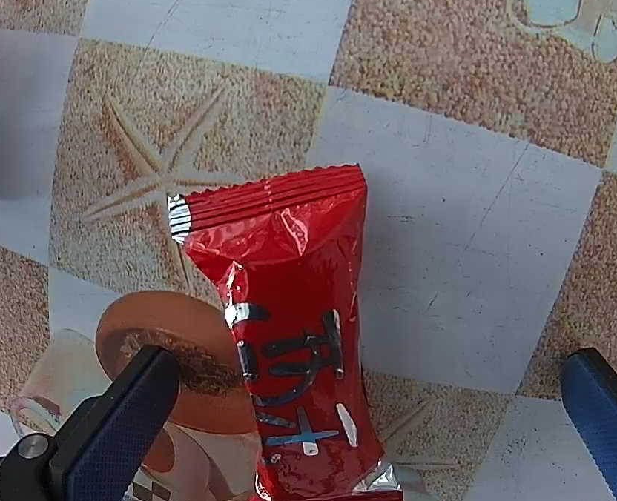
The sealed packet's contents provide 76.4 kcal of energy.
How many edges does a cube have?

12 edges

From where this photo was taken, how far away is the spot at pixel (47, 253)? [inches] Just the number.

5.0

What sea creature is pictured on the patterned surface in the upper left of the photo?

It is a starfish.

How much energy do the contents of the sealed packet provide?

76.4 kcal

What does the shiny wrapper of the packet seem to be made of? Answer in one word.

Plastic

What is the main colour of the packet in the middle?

The packet is mainly red.

